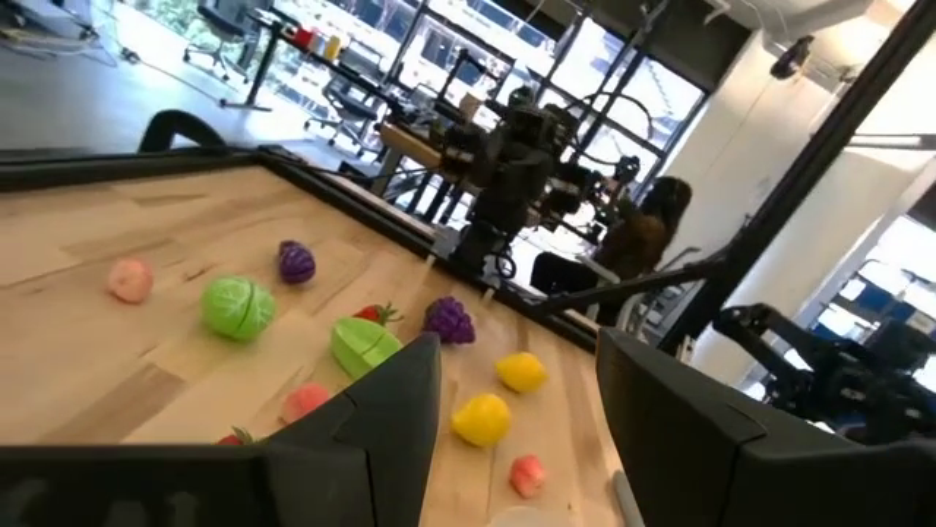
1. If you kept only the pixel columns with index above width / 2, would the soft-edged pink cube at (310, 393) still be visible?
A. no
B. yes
A.
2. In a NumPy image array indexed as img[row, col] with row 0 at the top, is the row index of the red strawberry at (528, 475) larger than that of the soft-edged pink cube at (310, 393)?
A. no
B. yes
B.
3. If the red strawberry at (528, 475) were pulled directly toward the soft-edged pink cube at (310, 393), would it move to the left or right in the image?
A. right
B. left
B.
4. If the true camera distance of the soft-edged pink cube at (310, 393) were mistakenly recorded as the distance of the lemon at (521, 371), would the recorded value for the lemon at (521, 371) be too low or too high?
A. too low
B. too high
A.
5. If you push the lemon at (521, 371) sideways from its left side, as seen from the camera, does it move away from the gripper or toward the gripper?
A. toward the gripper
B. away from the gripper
B.
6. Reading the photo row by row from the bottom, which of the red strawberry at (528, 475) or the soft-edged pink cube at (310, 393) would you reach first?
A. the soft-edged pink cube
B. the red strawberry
B.
